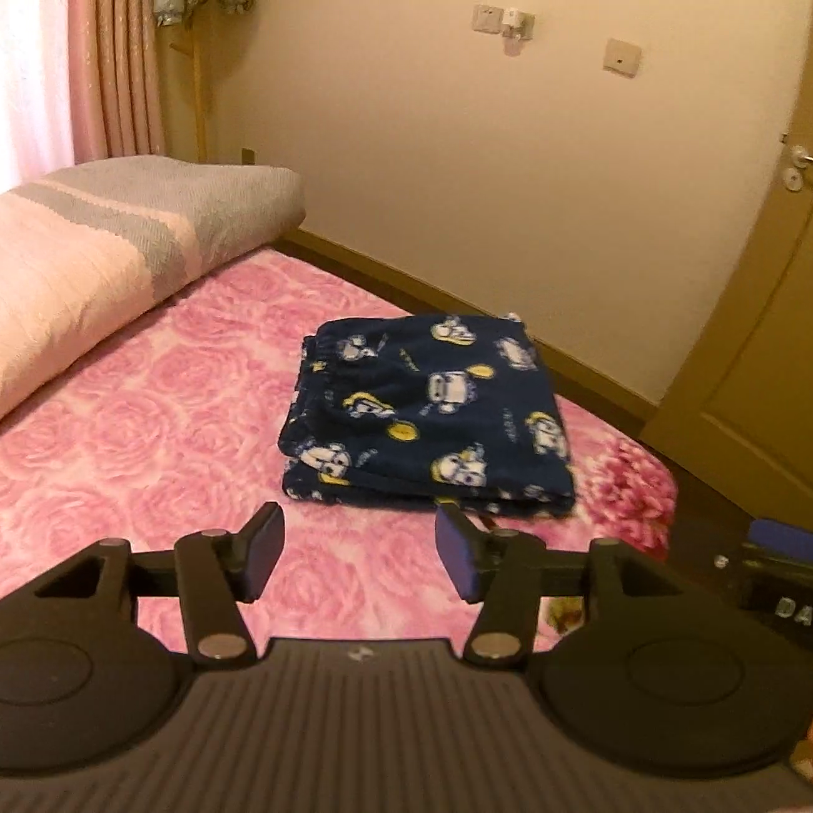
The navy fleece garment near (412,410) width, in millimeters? 313 mm
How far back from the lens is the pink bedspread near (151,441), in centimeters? 52.0 cm
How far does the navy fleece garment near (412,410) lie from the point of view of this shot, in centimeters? 51.6 cm
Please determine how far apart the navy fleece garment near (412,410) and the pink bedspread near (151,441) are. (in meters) 0.309 m
